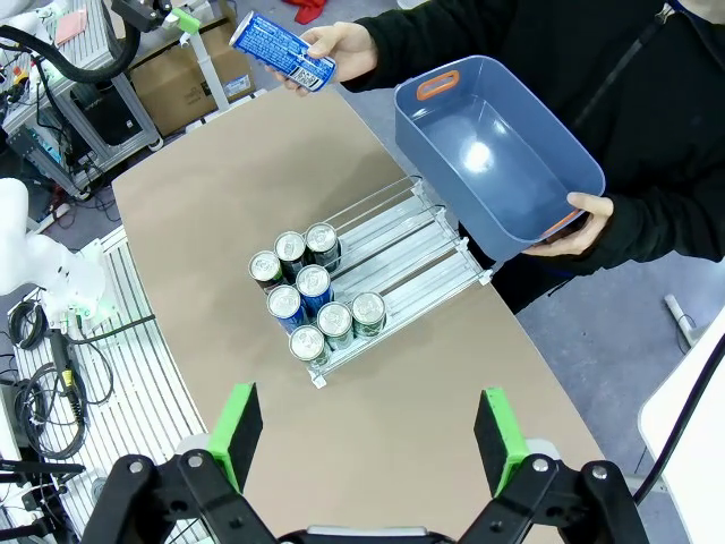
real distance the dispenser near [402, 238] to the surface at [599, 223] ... 15.3 in.
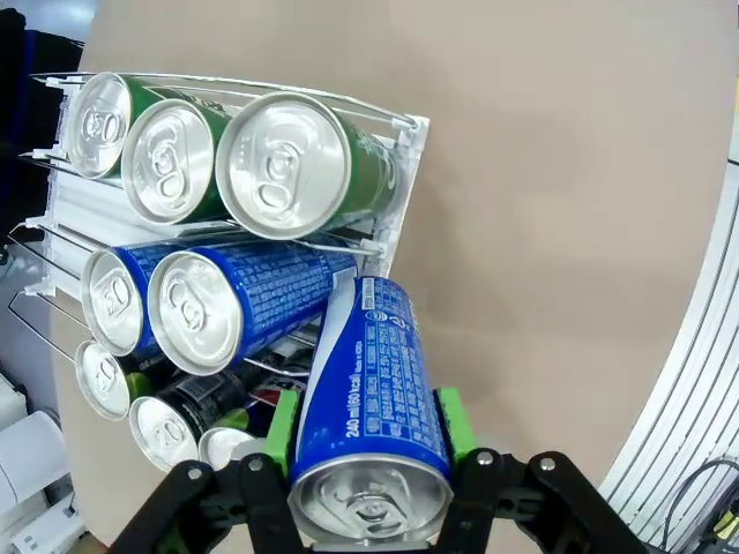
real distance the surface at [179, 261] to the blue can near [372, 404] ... 3.7 in.
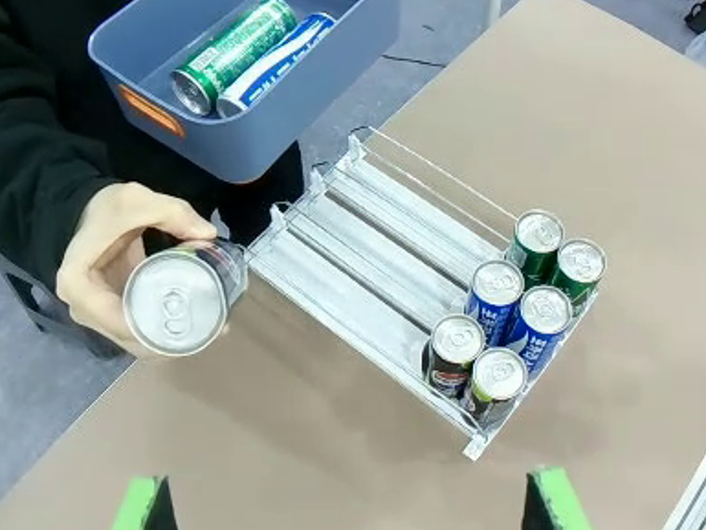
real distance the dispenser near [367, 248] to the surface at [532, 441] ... 12.0 in.
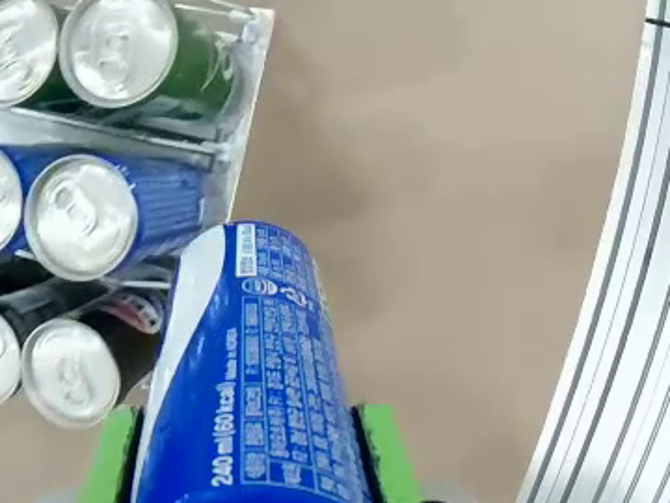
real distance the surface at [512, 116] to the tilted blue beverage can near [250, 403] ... 11.8 in.
